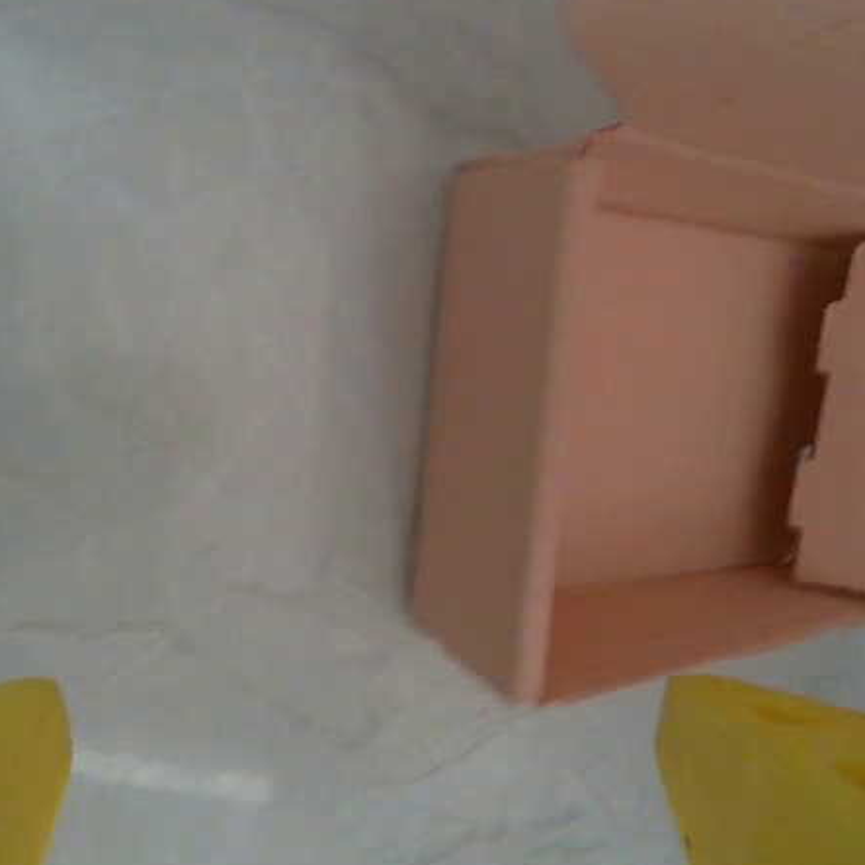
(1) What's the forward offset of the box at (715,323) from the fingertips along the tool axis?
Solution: around 13.5cm
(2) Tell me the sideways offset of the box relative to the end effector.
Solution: right: 10.0cm
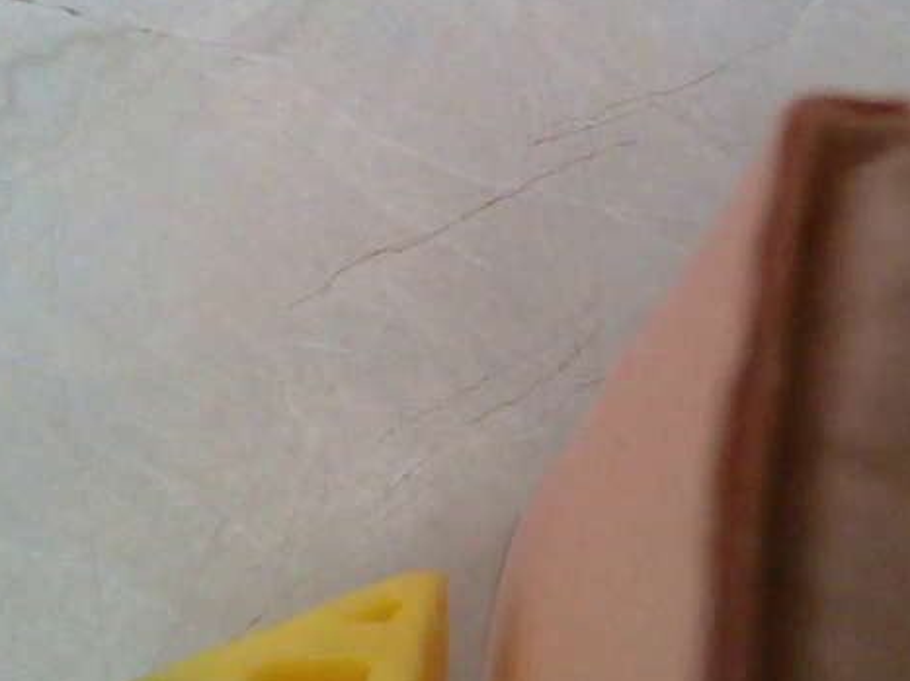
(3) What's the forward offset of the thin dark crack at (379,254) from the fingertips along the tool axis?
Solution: around 5.1cm
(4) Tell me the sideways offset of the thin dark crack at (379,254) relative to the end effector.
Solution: left: 2.1cm
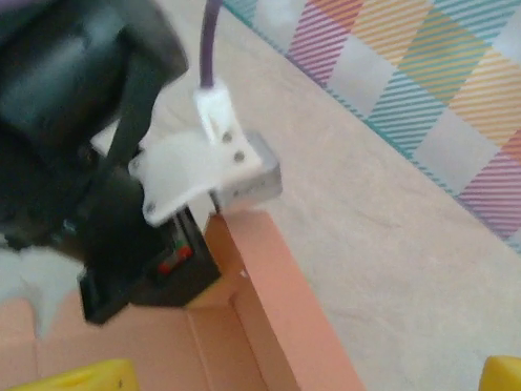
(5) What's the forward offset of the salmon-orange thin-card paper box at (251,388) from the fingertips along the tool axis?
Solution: around 15.3cm
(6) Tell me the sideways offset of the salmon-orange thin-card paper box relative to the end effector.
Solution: left: 4.0cm
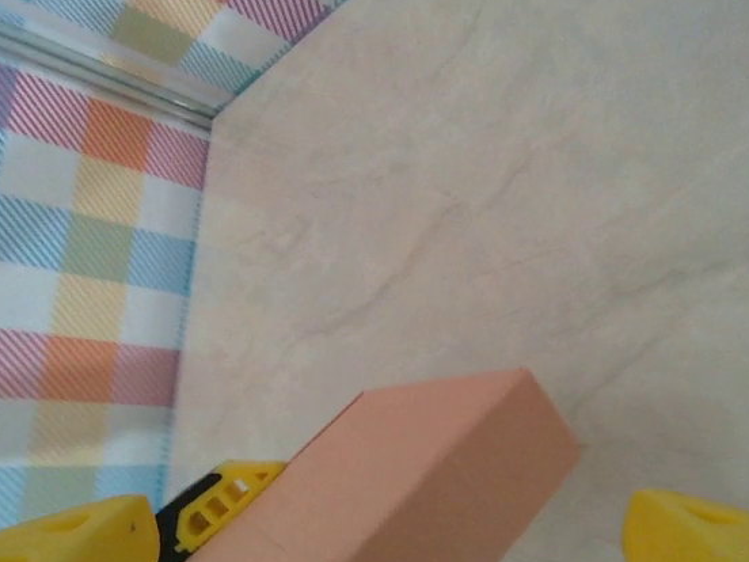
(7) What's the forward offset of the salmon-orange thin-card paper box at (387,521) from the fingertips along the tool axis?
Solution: around 4.9cm
